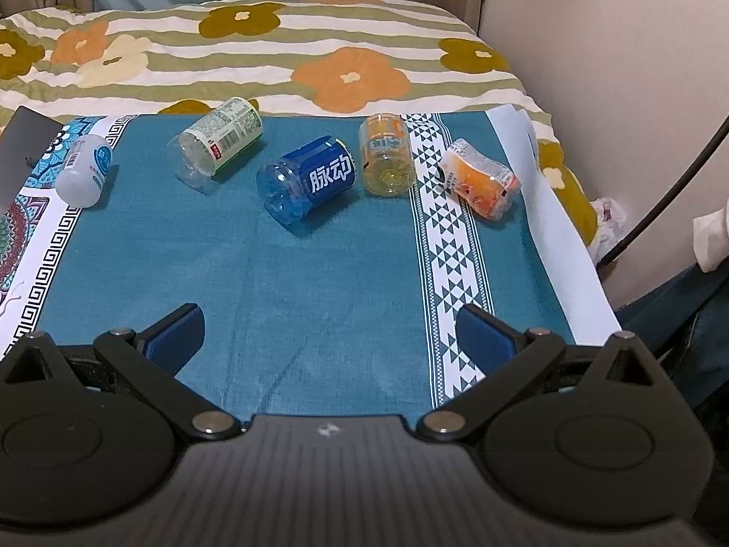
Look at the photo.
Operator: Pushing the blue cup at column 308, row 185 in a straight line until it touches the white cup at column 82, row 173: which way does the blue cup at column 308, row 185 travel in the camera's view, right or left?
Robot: left
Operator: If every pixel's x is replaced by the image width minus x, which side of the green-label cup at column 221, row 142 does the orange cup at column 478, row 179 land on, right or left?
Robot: left
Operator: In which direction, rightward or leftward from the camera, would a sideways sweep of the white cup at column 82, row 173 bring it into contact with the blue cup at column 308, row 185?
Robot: rightward
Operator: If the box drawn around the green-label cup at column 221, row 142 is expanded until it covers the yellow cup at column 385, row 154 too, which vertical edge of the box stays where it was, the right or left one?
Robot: left
